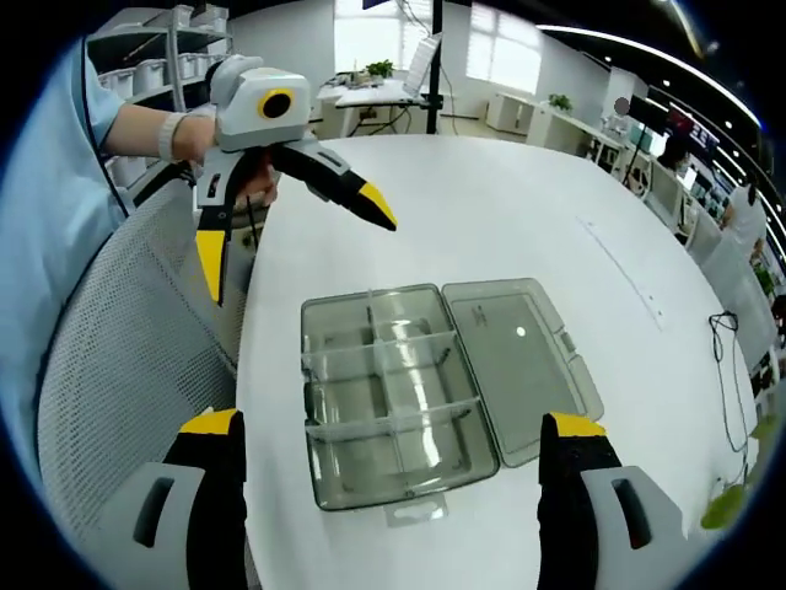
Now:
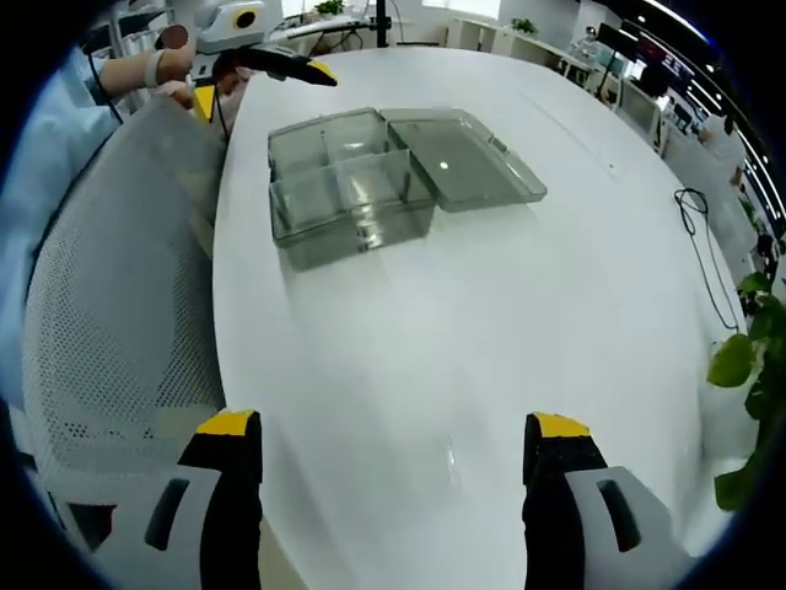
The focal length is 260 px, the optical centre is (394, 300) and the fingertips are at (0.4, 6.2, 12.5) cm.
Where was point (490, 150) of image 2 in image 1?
[556, 347]
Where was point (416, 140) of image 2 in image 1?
[479, 340]
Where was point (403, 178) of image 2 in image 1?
[460, 407]
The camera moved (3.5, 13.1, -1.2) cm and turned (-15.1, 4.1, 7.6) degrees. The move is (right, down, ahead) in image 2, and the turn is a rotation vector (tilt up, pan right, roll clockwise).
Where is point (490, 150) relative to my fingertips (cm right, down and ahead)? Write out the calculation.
Same point in image 1: (556, 347)
Lens distortion: too large to triangulate
Depth ≈ 22.8 cm
Right of the camera ≈ 10.2 cm
Down from the camera ≈ -15.8 cm
Offset = (right, down, depth) − fingertips = (10.2, -15.8, 22.8) − (0.4, 6.2, 12.5) = (9.8, -22.0, 10.3) cm
Would closing now pinch that exact spot? no
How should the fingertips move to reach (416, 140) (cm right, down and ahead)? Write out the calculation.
Same point in image 1: (479, 340)
Lens distortion: too large to triangulate
Depth ≈ 22.5 cm
Right of the camera ≈ 2.3 cm
Down from the camera ≈ -16.0 cm
Offset = (right, down, depth) − fingertips = (2.3, -16.0, 22.5) − (0.4, 6.2, 12.5) = (1.9, -22.2, 10.0) cm
Would closing now pinch that exact spot? no
